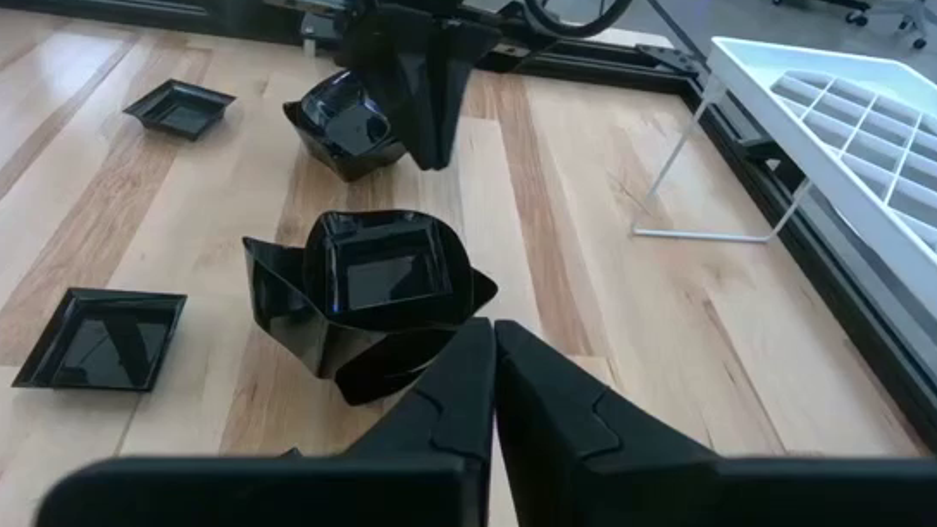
Q1. What's the range from the camera to the small square plate located at (104,340)? Measure in m. Number only.
A1. 0.292

Q2. The small square plate located at (104,340) sideways from the fingers: how far? Measure in m.
A2. 0.189 to the left

Q3. In the gripper frame, how far must I translate up or down so I'm aligned with the small square plate located at (104,340)? Measure in m.
A3. 0.094 down

